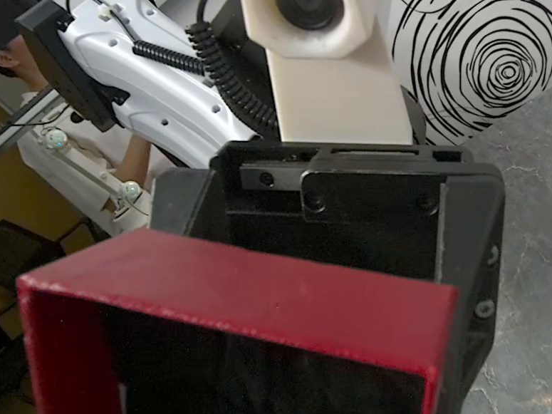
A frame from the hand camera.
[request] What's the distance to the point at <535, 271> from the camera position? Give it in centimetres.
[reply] 40.9 centimetres.
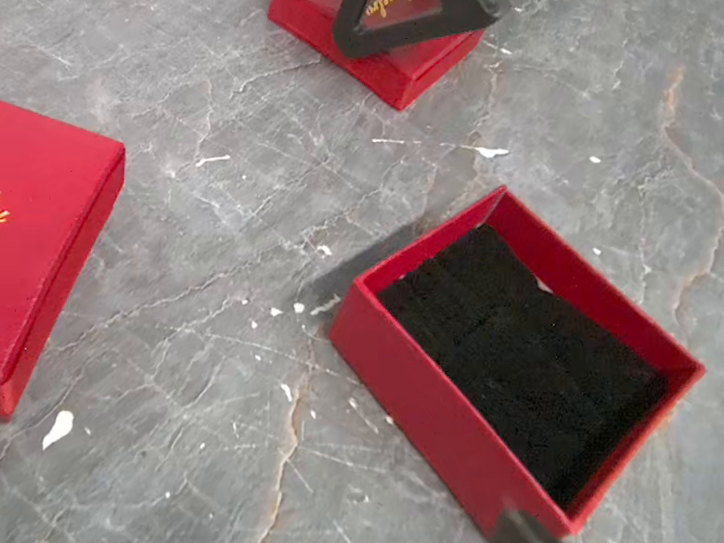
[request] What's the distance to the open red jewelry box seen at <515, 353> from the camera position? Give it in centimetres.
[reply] 23.3 centimetres.
